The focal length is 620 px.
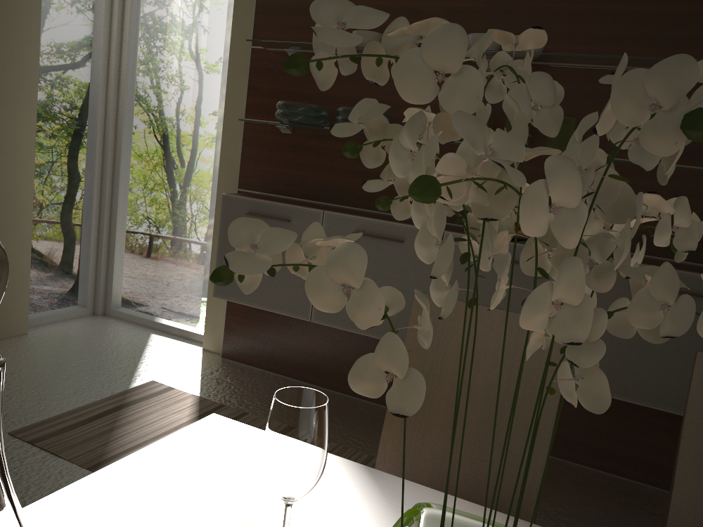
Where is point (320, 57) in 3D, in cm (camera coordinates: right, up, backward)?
(-2, 11, -34)

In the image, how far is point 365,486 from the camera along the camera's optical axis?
3.24 feet

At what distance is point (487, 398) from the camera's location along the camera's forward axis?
134 cm

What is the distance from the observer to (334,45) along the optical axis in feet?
1.00

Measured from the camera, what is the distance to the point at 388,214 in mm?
3283

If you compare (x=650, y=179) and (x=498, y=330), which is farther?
(x=650, y=179)

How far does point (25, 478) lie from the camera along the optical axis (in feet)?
7.50

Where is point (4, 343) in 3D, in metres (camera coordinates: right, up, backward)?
(-2.02, -0.46, -3.62)

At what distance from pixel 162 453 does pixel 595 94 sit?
2.52 metres

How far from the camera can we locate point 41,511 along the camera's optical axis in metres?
0.82

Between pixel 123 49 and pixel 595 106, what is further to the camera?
pixel 123 49

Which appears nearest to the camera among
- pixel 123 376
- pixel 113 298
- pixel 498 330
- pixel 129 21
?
pixel 498 330

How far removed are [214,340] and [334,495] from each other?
3.07 metres

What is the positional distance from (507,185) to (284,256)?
114 inches

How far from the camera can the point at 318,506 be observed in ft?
3.00

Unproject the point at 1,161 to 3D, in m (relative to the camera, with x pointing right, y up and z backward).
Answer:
(-1.94, 0.56, -3.46)

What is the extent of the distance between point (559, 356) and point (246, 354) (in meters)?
2.71

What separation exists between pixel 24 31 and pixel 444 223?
3.82 metres

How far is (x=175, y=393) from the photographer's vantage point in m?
3.22

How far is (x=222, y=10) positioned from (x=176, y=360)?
213 cm

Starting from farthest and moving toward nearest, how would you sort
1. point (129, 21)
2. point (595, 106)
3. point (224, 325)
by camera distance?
point (129, 21)
point (224, 325)
point (595, 106)

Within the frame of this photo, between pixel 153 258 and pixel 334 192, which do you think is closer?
pixel 334 192

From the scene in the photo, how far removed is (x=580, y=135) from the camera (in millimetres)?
356
